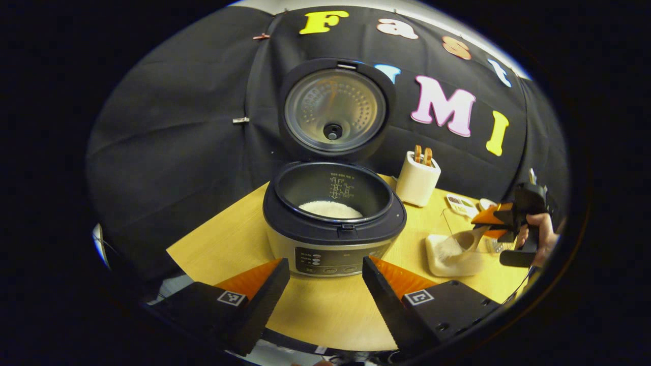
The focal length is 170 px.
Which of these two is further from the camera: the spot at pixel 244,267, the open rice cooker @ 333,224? the spot at pixel 244,267
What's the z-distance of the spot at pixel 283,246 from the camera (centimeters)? approximately 20.0 cm
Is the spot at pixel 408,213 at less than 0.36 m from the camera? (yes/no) no
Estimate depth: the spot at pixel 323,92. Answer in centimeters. approximately 27.0 cm
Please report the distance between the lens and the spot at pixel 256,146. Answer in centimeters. approximately 88.1 cm
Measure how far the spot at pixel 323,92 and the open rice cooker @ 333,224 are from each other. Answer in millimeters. approximately 273 mm
